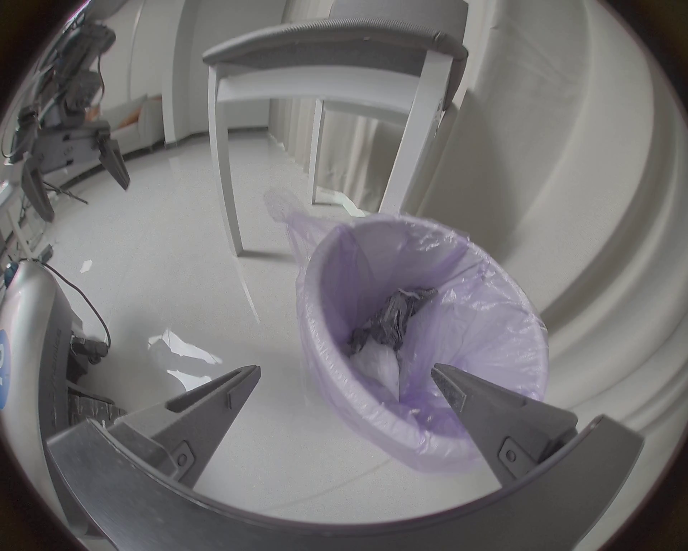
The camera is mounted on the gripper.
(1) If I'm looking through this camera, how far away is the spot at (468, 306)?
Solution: 7.4 inches
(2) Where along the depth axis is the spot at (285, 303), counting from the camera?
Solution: 14.9 inches
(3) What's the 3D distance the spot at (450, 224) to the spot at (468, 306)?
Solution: 6.0 inches
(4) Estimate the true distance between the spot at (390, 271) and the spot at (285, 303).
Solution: 9.6 inches
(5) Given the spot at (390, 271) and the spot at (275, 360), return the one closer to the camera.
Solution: the spot at (390, 271)
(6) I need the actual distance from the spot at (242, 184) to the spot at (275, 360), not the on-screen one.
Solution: 32.0 inches
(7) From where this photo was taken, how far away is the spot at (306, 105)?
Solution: 29.7 inches
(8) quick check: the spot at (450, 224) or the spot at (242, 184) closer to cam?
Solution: the spot at (450, 224)
